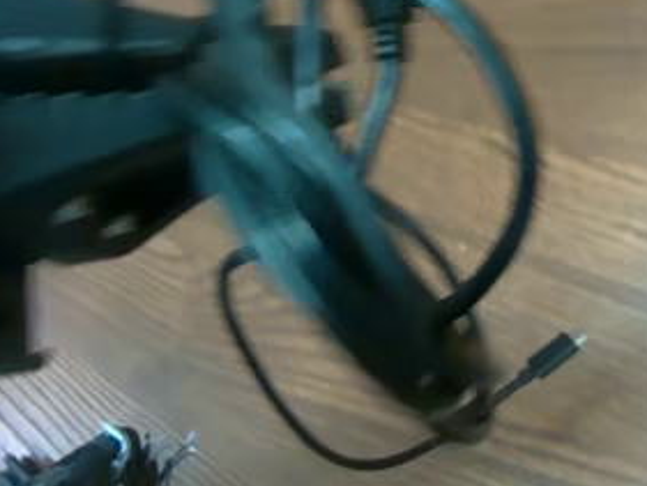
Input: how far away is the spot at pixel column 104, row 114 from the camera in this shot
In cm, please.
Output: 15.6 centimeters
Input: Depth-wise, the spot at pixel column 627, row 14 or the spot at pixel column 141, row 415: which comes first?
Output: the spot at pixel column 627, row 14
Input: Is it the spot at pixel column 374, row 438 or the spot at pixel column 185, row 164 that's closer to the camera?
Output: the spot at pixel column 185, row 164
